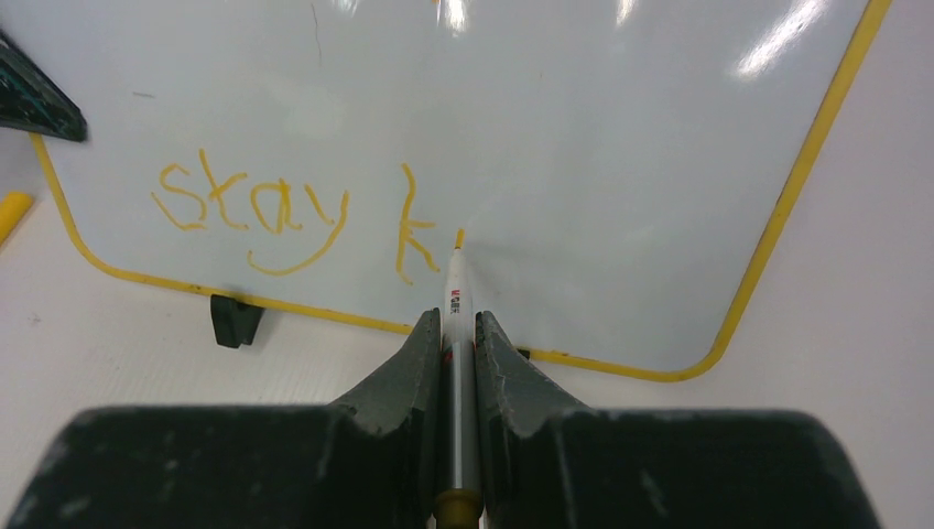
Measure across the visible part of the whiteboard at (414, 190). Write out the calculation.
True size ≈ 35.8 cm
Edge pixels: (53, 190), (781, 190)
Apparent size = 781 - 53 = 728 px
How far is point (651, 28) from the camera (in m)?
0.170
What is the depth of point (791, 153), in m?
0.181
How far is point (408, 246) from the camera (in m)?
0.233
